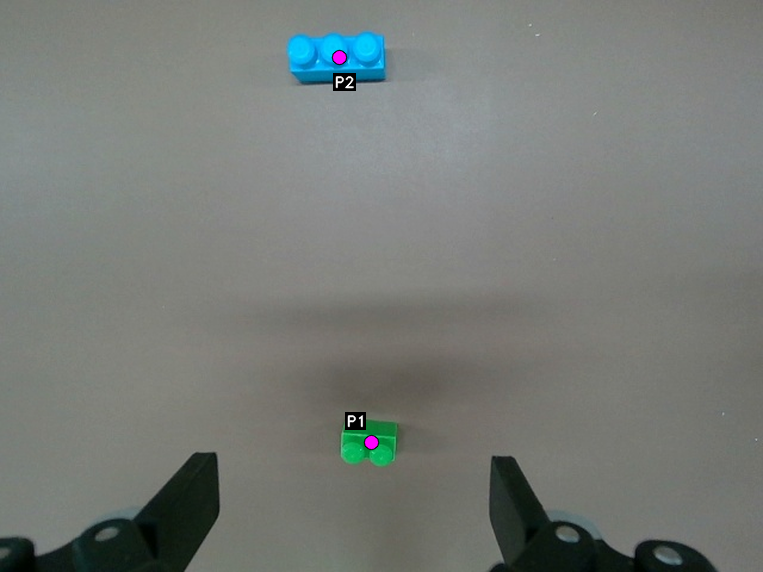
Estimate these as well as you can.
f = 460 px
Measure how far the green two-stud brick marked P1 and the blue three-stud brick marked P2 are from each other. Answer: ~0.404 m.
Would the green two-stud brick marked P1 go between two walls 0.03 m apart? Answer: Nope.
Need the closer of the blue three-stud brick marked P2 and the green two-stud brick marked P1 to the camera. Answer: The blue three-stud brick.
